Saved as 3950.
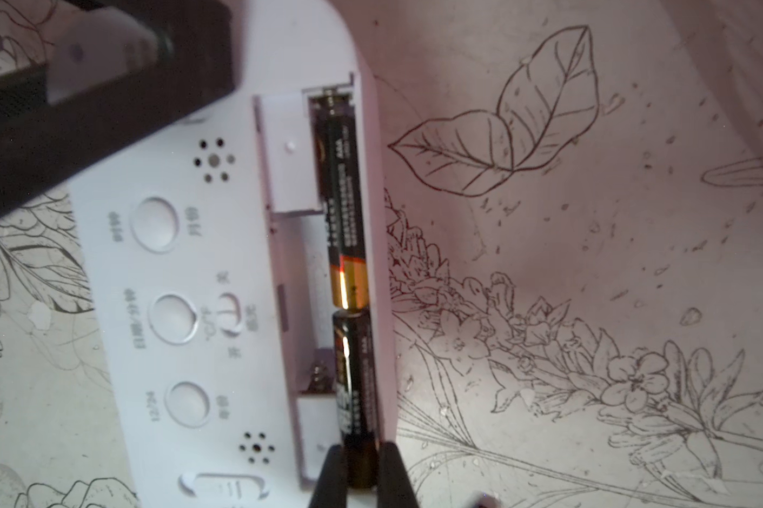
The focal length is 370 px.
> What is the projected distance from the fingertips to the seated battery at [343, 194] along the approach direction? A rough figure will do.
Approx. 2cm.
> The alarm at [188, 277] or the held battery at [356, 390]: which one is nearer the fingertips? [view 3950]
The held battery.
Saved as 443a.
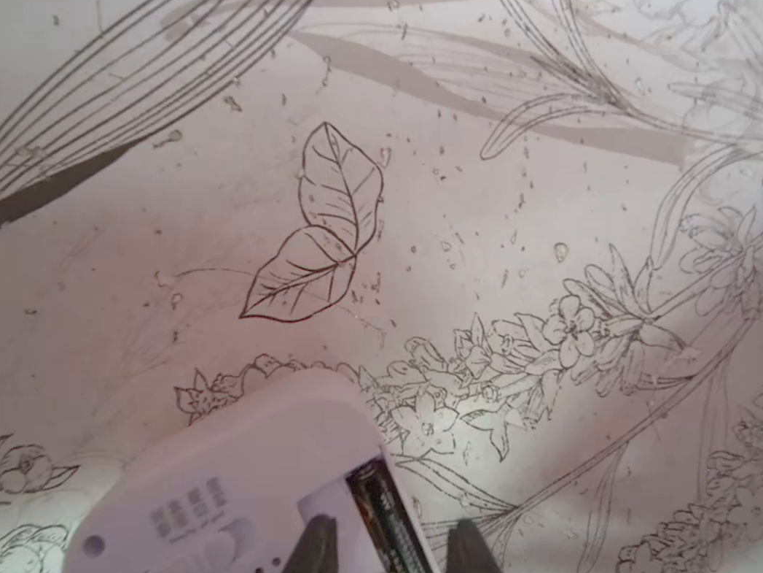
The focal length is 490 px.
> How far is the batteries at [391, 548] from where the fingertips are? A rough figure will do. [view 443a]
Approx. 3cm.
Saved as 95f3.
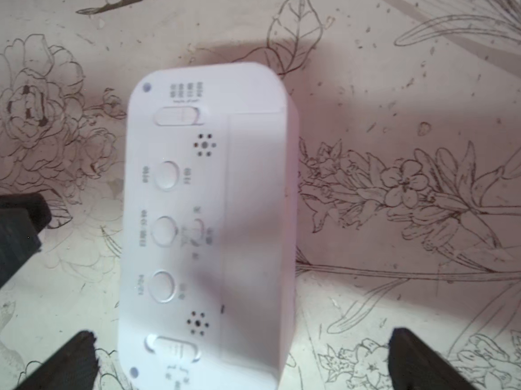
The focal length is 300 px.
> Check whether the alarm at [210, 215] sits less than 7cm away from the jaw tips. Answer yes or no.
Yes.
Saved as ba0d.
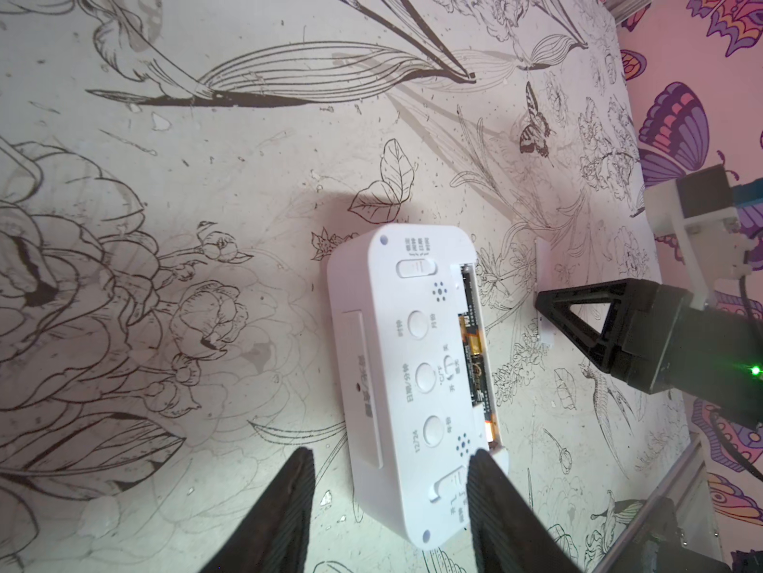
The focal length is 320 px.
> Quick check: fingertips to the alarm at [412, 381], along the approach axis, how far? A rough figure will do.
Approx. 5cm.
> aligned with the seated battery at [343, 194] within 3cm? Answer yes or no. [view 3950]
No.
